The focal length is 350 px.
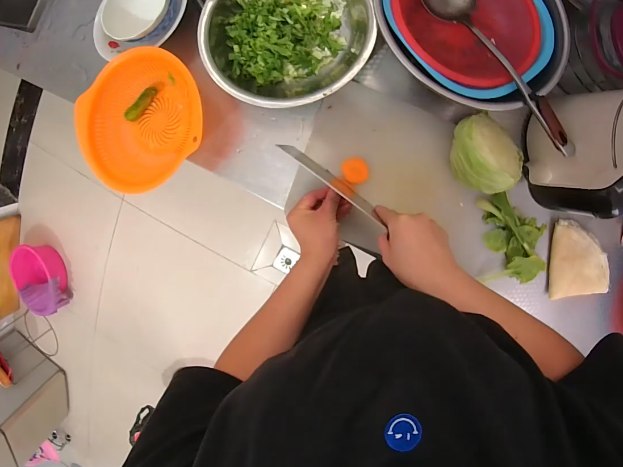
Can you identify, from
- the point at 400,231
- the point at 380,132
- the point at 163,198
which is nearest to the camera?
the point at 400,231

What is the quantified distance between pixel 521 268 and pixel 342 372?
1.583 feet

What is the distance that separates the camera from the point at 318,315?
42.0cm

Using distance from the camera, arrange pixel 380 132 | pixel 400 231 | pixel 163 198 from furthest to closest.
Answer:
pixel 163 198, pixel 380 132, pixel 400 231

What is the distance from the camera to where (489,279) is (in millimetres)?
554

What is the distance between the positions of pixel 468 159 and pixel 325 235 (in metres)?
0.225

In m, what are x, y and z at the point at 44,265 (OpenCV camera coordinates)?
(-1.410, 0.147, 1.434)

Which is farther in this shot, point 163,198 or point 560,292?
point 163,198

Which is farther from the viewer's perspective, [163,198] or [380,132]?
[163,198]

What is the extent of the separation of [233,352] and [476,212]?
43.3 cm

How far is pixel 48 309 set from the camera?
1.496m

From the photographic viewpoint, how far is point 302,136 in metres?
0.540

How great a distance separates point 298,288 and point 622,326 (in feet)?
2.472

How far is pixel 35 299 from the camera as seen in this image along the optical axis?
1510mm

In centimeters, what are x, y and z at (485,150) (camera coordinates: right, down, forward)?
(23.3, -11.5, 42.1)

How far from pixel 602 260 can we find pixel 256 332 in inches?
26.21

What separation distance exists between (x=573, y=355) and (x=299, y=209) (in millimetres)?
407

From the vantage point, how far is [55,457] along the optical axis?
1.933m

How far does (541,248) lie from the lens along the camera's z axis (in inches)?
21.71

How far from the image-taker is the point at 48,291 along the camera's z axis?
1.441 m

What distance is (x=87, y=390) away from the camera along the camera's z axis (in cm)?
198.1

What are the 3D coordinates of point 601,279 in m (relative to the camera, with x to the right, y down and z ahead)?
(0.601, 0.088, 0.533)
